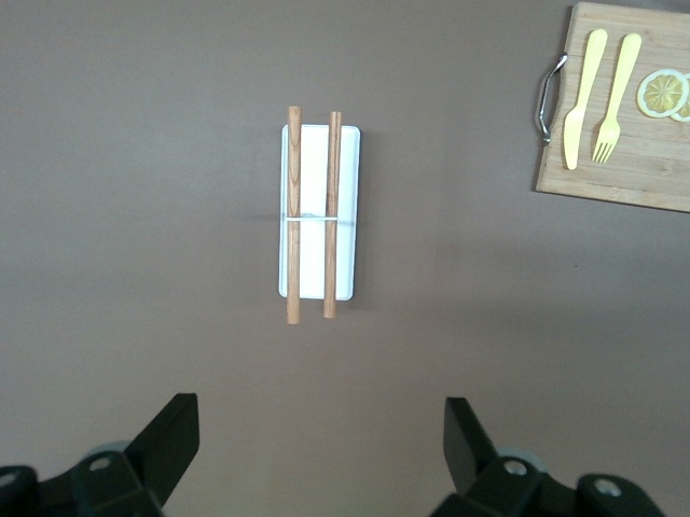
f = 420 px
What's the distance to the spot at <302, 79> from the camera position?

56.1 centimeters.

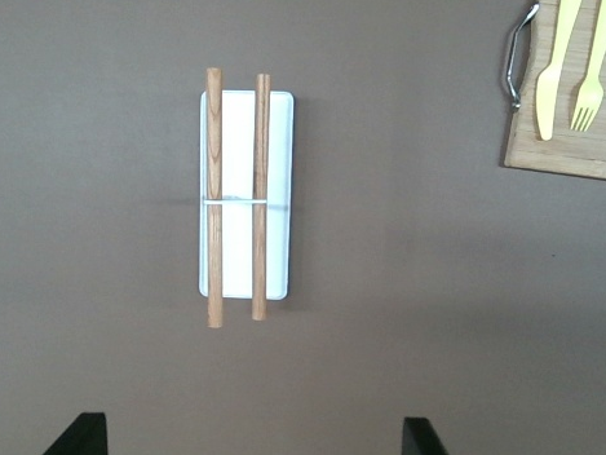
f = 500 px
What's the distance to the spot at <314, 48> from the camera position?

57.7 centimeters.

